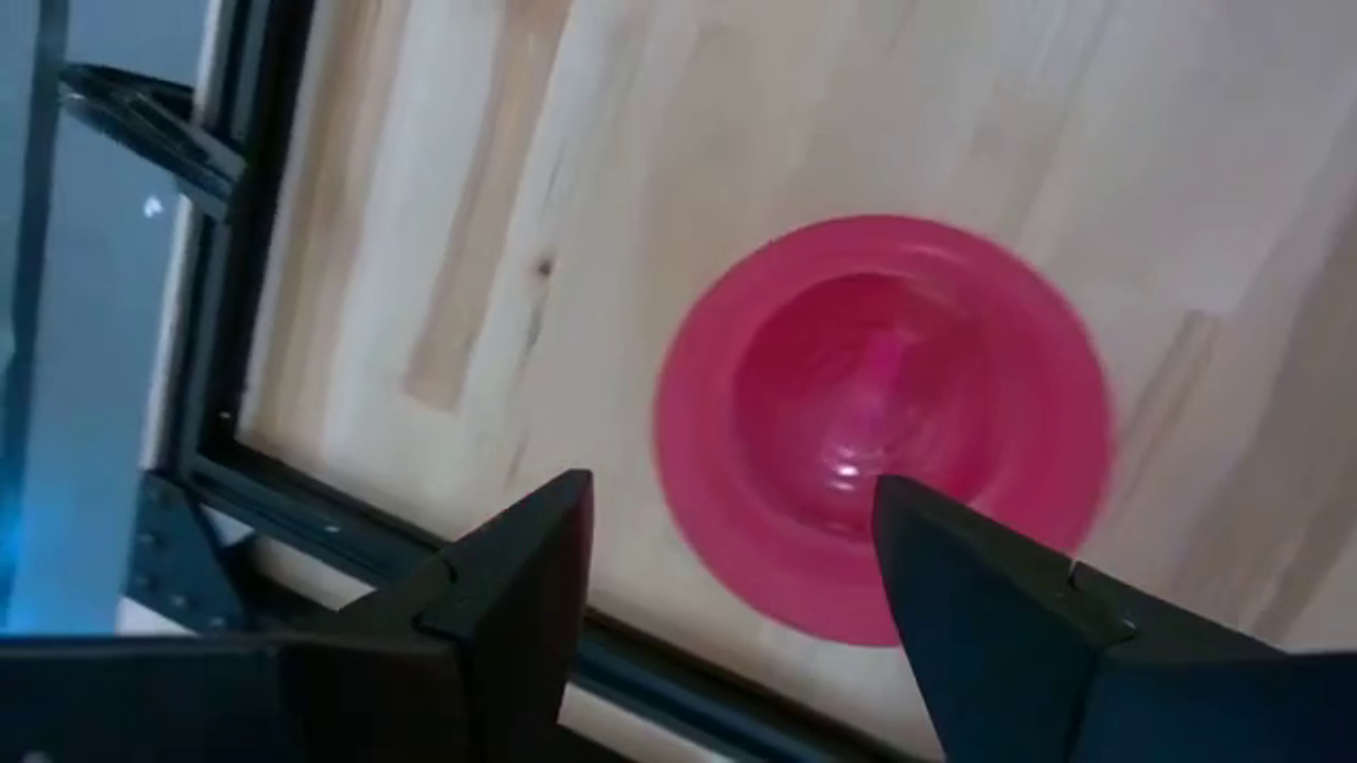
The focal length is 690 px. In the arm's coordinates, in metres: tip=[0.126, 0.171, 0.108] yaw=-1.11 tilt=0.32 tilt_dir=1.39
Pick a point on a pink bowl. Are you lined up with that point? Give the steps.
Pink bowl: at (883, 352)
Going straight down, the gripper lands at: (811, 385)
Gap right in the picture ~ 0.023 m
Gap up in the picture ~ 0.011 m
Picture right, in the arm's axes = (cos(yaw), sin(yaw)) = (cos(-1.11), sin(-1.11)) = (0.445, -0.896)
Picture up, in the arm's axes = (-sin(yaw), cos(yaw)) = (0.896, 0.445)
Move = gap right * picture right + gap up * picture up = 0.023 * (0.445, -0.896) + 0.011 * (0.896, 0.445) = (0.020, -0.016) m
New position = tip + move = (0.126, 0.171) + (0.020, -0.016) = (0.146, 0.155) m
Length of the move = sqrt(0.020**2 + (-0.016)**2) = 0.026 m
Lined up (within 0.02 m)? 0.026 >= 0.02, so no
